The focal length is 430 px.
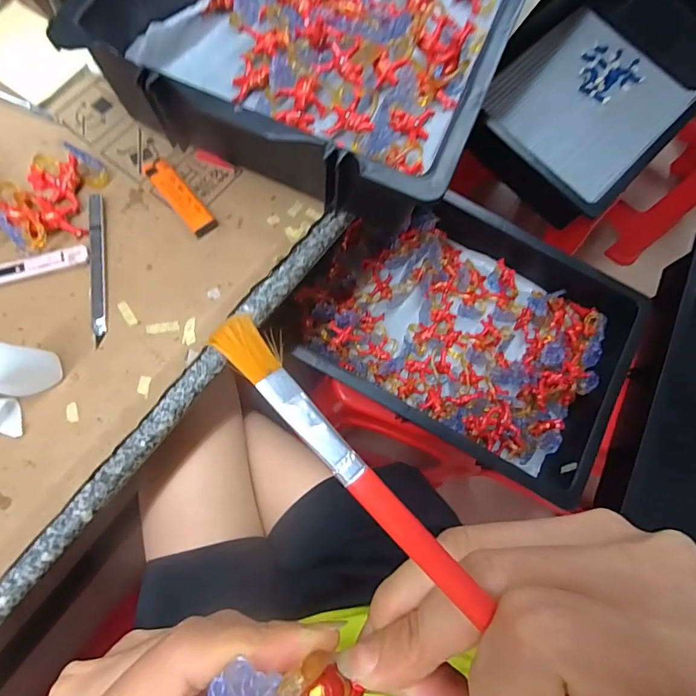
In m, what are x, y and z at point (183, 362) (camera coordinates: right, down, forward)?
(-0.135, 0.012, 0.356)

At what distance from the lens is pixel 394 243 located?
64.9 centimetres

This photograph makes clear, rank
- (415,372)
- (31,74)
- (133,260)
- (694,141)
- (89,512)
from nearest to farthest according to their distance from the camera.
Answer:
(89,512) → (133,260) → (31,74) → (415,372) → (694,141)

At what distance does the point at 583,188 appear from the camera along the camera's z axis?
2.343 ft

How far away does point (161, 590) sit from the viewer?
0.446m

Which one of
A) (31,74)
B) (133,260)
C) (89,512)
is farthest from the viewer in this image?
(31,74)

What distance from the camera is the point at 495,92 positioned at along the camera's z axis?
0.719 metres

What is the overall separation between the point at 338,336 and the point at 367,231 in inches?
7.20

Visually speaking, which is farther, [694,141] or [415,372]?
[694,141]

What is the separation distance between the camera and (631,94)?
0.800 m

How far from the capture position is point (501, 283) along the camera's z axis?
2.147ft

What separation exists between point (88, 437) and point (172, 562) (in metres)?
0.198

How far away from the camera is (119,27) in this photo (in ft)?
1.172

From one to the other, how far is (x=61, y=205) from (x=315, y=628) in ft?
1.324

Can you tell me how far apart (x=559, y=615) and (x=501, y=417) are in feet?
1.684

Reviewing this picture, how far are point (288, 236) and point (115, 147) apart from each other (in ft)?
0.606

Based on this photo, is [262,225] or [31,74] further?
[31,74]

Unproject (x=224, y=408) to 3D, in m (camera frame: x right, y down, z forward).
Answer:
(-0.151, 0.074, 0.528)

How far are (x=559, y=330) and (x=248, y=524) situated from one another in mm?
514

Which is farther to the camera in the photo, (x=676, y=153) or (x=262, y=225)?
(x=676, y=153)

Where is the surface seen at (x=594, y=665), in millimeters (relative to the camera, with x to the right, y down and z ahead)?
(47, 61, 83)

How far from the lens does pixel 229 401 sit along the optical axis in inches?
20.86

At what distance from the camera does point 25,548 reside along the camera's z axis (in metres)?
0.320
